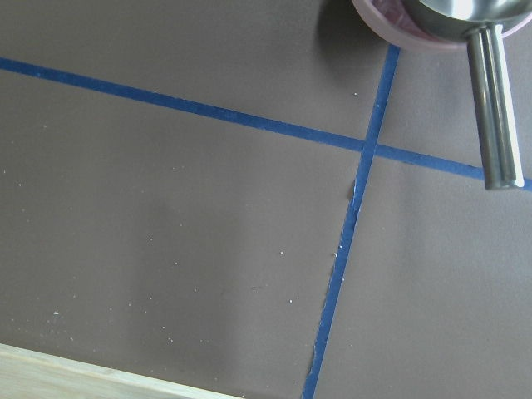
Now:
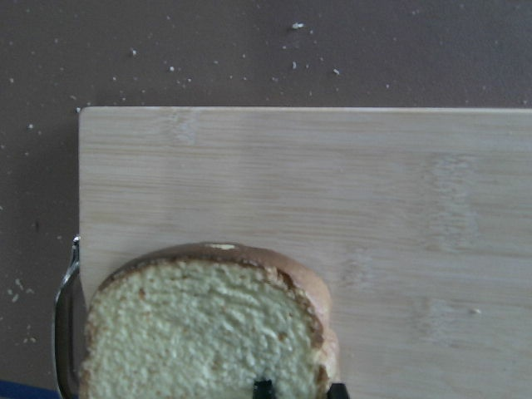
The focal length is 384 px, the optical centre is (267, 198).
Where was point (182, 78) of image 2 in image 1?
out of view
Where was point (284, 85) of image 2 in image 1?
[45, 339]
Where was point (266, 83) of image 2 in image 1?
[36, 336]
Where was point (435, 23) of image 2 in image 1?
[119, 328]
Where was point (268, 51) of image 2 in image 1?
[39, 321]
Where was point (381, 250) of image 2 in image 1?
out of view
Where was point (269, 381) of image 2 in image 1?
out of view
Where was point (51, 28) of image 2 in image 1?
out of view
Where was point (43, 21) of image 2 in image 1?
out of view
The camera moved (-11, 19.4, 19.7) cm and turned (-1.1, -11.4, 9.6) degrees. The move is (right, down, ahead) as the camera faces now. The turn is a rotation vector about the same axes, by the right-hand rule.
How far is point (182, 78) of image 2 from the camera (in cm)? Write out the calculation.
Same point in image 1: out of view, so can't triangulate
Depth by eye ≈ 18.4 cm
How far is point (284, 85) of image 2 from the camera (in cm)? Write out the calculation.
Same point in image 1: (45, 339)
Lens distortion: small
Without the rotation = (45, 339) rotated by (1.1, 11.4, -9.6) degrees = (161, 346)
Parallax in y = 346 - 85 = 261 px
Pixels from centre = 346 - 198 = 148 px
Depth = (focal length * move down - pixels from centre * move ahead) / parallax = (384 * 19.4 - 148 * 19.7) / 261 = (7449.6 - 2915.6) / 261 = 4534 / 261 = 17.4 cm
